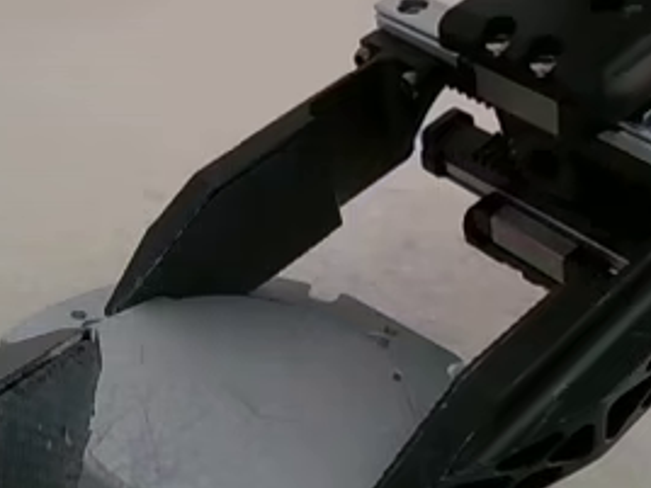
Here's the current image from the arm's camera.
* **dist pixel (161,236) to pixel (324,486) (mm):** 57
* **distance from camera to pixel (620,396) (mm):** 139
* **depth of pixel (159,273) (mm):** 169
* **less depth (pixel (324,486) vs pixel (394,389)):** pixel (324,486)
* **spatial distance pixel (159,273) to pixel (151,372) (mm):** 21
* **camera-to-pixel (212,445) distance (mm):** 143
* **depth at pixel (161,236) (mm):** 170
